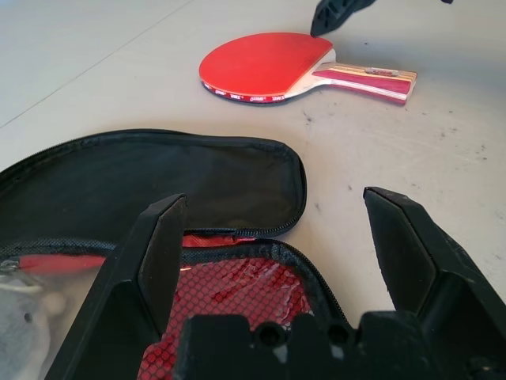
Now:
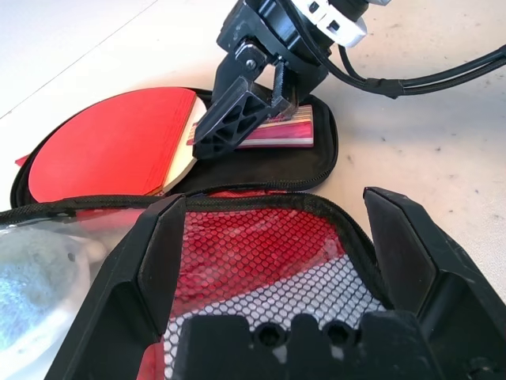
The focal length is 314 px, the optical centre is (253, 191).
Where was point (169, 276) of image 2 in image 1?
on the gripper
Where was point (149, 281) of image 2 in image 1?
on the gripper
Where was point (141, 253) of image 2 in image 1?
on the gripper
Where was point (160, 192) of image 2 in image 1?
hidden
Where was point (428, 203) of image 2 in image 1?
hidden
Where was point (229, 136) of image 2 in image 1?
moved
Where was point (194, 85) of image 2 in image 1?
[169, 127]
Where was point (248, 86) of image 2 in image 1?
moved
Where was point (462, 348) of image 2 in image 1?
on the gripper
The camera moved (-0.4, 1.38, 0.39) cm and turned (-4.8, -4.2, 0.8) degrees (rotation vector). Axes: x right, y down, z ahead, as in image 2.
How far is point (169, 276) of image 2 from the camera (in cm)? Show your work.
Same point in image 1: it moves with the camera, so can't triangulate
Depth by eye ≈ 9.9 cm
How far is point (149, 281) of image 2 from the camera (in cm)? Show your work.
Same point in image 1: it moves with the camera, so can't triangulate
Depth by eye ≈ 8.2 cm
